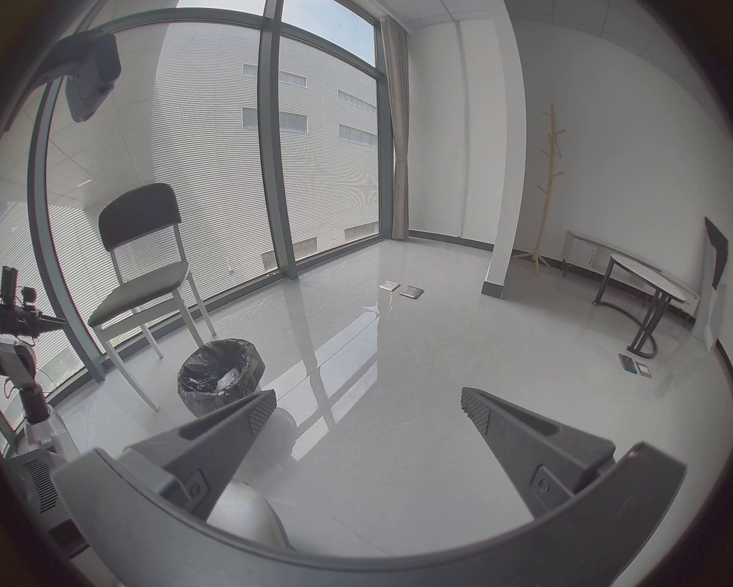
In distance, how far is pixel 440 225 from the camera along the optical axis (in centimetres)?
237.5

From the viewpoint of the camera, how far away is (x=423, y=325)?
3.207 ft

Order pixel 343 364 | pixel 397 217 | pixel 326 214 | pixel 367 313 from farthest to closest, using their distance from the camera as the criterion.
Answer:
pixel 397 217, pixel 326 214, pixel 367 313, pixel 343 364

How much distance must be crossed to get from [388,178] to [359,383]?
230.3cm

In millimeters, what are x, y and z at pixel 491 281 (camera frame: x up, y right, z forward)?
(83, 835, 1177)

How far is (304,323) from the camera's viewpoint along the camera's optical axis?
100.4 centimetres

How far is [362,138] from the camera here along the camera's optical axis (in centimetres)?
181.9

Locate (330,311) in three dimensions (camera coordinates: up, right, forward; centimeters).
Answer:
(-10.2, -19.9, 110.5)

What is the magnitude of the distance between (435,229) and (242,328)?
239.3 cm

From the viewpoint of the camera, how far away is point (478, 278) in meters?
1.45

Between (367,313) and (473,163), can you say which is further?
(473,163)

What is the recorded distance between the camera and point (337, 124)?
1518 mm

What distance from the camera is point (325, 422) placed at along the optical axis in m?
0.55

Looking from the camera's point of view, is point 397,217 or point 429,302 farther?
point 397,217

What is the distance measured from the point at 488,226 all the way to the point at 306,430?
253.5 centimetres

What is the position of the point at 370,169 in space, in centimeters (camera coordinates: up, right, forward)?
(144.2, 5.7, 207.3)

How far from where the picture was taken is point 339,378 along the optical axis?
2.323ft

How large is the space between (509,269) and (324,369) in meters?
1.85

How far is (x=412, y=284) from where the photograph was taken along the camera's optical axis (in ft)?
4.50

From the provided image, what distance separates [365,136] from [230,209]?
166.2cm

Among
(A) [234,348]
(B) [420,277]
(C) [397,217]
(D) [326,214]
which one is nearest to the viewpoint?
(A) [234,348]

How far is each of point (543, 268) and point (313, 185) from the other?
8.105 feet

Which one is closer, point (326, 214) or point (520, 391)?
point (520, 391)
